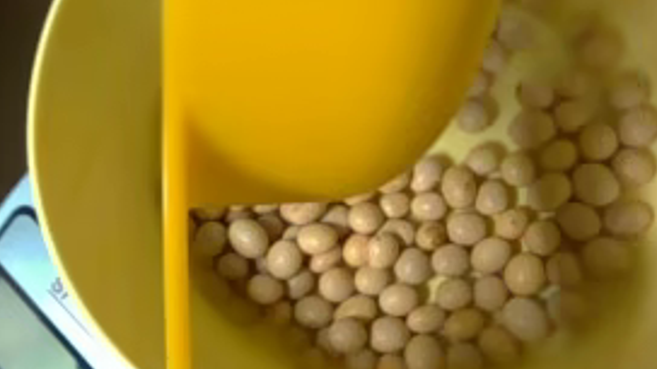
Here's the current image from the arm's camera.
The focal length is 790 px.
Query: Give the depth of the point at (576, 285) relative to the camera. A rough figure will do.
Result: 15 centimetres
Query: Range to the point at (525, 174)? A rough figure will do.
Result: 15 centimetres
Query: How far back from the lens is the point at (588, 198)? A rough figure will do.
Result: 15 centimetres
